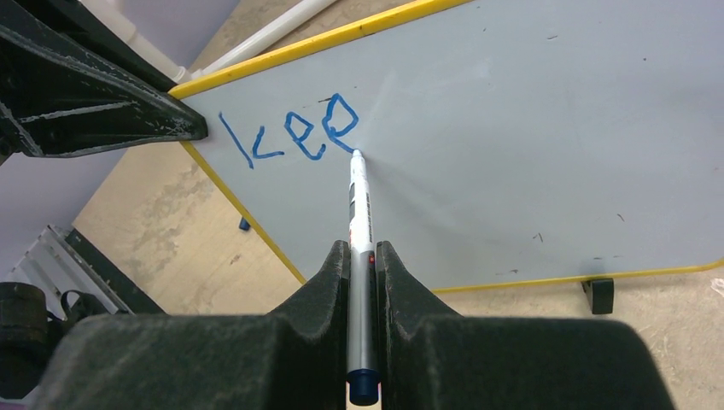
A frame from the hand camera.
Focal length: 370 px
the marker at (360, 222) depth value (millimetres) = 156
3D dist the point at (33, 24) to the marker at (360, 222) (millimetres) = 161
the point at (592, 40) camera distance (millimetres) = 142
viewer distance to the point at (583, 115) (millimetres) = 166
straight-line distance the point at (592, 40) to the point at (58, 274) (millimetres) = 677
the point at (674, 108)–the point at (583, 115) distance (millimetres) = 36
